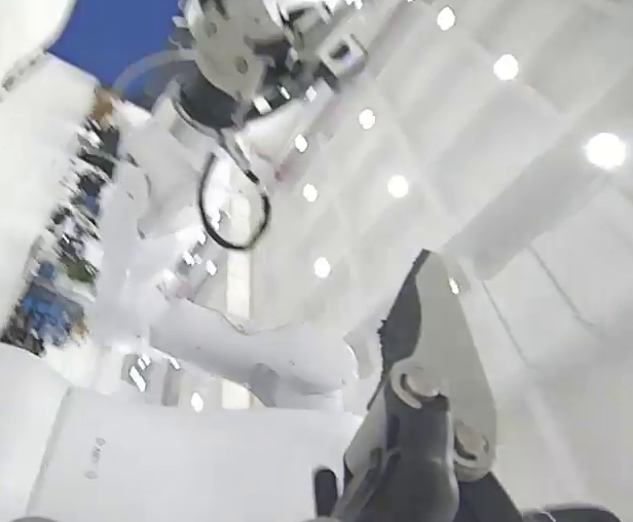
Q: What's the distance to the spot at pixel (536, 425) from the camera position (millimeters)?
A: 4524 mm.
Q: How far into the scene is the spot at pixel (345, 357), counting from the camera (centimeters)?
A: 72.5 cm.
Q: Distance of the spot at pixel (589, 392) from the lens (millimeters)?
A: 4304 mm.
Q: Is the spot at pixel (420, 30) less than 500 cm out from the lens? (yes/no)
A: No.
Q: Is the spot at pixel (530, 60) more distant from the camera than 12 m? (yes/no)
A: No.
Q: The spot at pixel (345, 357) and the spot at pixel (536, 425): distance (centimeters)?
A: 432.6 cm.
